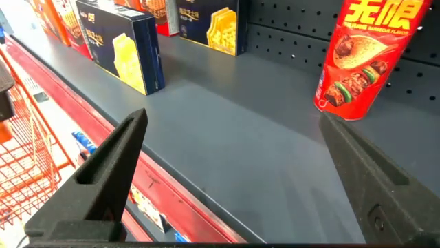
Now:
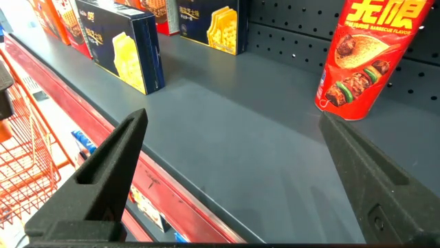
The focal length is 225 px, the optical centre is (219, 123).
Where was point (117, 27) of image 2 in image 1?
[118, 28]
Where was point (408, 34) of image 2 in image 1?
[405, 35]
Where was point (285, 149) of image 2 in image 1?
[285, 149]
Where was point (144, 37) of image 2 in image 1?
[144, 38]
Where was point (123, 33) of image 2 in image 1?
[123, 34]
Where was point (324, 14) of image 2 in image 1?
[322, 15]
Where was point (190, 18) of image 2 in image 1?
[190, 20]
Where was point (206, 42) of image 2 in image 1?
[206, 43]
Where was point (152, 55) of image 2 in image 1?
[152, 56]
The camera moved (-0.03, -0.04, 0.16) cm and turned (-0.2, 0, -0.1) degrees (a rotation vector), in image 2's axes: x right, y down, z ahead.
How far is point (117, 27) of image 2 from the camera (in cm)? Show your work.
Same point in image 1: (118, 28)
Lens distortion: small
Without the rotation = (118, 28) rotated by (0.2, 0, 0.1) degrees = (118, 27)
Disparity in x = 118 − 117 = 1 px, too small to triangulate
Depth by eye ≈ 32.6 cm
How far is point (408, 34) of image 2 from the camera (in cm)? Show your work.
Same point in image 1: (405, 35)
Lens distortion: small
Without the rotation = (405, 35) rotated by (0.2, 0, 0.1) degrees = (405, 34)
Disparity in x = 405 − 408 = -3 px, too small to triangulate
Depth by eye ≈ 23.0 cm
